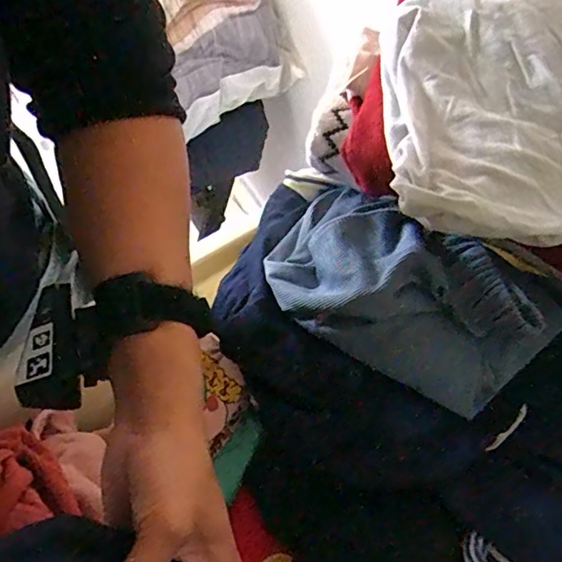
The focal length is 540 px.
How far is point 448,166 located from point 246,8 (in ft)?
2.47

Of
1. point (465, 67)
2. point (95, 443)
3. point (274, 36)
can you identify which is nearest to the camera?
point (465, 67)

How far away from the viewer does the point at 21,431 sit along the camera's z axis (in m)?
0.41

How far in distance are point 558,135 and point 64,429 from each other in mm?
428

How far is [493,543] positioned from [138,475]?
0.809 feet

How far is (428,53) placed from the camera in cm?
35.3

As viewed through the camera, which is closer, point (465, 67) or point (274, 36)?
point (465, 67)

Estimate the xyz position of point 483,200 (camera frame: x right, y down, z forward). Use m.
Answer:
(0.114, -0.045, 0.301)

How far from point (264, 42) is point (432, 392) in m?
0.77

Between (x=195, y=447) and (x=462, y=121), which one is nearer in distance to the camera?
(x=195, y=447)

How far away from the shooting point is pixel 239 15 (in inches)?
37.17

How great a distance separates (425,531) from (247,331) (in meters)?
0.20

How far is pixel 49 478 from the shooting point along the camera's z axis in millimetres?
395

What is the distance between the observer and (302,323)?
0.41m

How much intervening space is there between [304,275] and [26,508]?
0.25 metres

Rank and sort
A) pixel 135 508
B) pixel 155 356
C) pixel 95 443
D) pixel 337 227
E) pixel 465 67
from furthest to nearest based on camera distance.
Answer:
pixel 95 443 > pixel 337 227 > pixel 465 67 > pixel 155 356 > pixel 135 508

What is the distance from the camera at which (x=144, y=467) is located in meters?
0.25

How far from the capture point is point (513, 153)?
32.1 centimetres

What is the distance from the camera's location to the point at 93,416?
0.47m

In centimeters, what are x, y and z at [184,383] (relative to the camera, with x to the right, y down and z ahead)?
(-4.9, 5.3, 27.9)

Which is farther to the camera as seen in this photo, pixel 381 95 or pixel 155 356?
pixel 381 95

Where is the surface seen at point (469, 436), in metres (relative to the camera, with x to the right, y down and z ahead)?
(0.138, 0.114, 0.383)

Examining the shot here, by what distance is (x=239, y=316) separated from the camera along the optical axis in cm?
44.0
